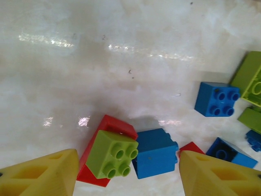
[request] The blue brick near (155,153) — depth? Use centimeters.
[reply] 14.9 cm
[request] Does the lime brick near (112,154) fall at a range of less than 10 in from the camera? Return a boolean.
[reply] true
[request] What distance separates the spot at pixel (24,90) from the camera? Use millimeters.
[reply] 132 mm
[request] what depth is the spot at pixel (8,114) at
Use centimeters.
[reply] 13.6 cm
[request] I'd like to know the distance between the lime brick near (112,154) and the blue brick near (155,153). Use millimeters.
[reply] 46 mm
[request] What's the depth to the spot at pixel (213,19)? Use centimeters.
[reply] 14.7 cm
